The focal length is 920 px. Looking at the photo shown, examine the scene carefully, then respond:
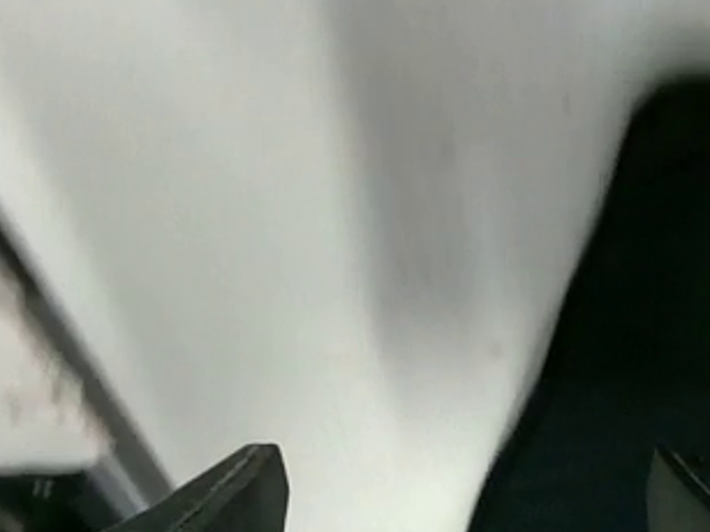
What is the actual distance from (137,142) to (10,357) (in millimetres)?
71

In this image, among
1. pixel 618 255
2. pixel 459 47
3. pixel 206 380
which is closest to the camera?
pixel 459 47

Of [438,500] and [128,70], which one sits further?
[438,500]

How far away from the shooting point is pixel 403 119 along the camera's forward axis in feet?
0.483

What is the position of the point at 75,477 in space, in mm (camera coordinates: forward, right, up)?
(234, -70, -53)

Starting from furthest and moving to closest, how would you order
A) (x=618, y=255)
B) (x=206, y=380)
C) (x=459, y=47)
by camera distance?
(x=206, y=380), (x=618, y=255), (x=459, y=47)

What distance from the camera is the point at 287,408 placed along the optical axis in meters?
0.206

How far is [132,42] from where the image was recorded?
0.469 ft

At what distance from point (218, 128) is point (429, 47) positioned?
3.8 cm

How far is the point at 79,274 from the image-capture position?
182 mm

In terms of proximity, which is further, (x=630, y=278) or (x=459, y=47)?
(x=630, y=278)

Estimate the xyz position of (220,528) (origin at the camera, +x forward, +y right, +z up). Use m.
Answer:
(0.116, -0.017, -0.033)

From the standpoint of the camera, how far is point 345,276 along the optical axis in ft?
0.572

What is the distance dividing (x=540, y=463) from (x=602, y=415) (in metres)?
0.024

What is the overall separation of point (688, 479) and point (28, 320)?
13.6 centimetres

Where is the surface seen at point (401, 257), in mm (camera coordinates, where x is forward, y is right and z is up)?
(169, 9, 1)

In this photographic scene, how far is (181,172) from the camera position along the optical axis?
0.160 meters

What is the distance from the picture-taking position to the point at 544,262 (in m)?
0.166

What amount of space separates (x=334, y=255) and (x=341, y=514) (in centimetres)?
9.6

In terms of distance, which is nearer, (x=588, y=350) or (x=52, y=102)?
(x=52, y=102)

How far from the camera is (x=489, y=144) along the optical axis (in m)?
0.149

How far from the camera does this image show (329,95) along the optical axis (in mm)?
146

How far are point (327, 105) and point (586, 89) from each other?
4.0 centimetres
